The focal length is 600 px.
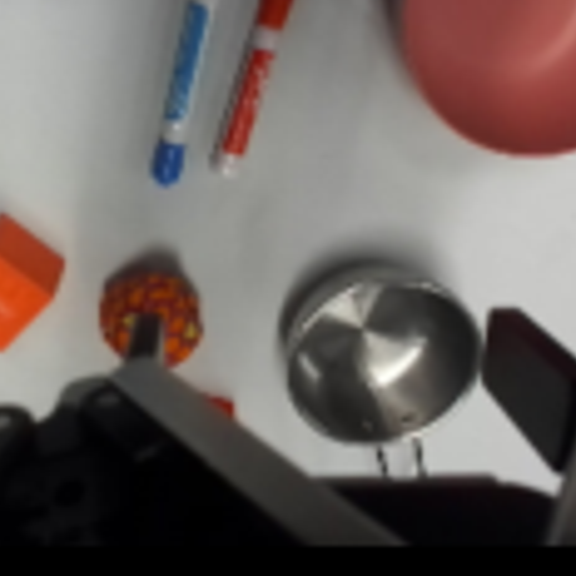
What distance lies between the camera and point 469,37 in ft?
1.259

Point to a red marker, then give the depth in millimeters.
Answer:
(250,72), 355 millimeters

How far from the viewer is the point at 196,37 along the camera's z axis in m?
0.339

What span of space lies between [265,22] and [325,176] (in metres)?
0.111

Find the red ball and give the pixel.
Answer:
(151, 305)

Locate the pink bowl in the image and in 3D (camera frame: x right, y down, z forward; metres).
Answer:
[553,27], at (0.165, -0.165, 0.391)

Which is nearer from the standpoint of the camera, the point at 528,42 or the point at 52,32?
the point at 52,32

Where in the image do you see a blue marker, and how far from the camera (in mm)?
(186, 76), 349 mm

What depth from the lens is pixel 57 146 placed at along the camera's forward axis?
0.366m

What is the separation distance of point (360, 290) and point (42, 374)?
24.5cm

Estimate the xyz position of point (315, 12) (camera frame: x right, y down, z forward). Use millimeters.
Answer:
(17, -169, 361)

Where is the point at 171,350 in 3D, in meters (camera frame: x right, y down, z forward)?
(-0.077, 0.041, 0.393)

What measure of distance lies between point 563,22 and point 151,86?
10.28 inches

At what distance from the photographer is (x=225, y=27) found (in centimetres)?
35.4

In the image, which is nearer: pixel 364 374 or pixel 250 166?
pixel 250 166

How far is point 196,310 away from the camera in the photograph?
15.97 inches

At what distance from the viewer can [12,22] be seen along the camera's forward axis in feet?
1.077

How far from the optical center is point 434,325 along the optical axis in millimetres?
457

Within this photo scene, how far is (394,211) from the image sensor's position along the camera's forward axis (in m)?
0.432

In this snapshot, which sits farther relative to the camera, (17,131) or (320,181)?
(320,181)

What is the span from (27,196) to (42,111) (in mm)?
58
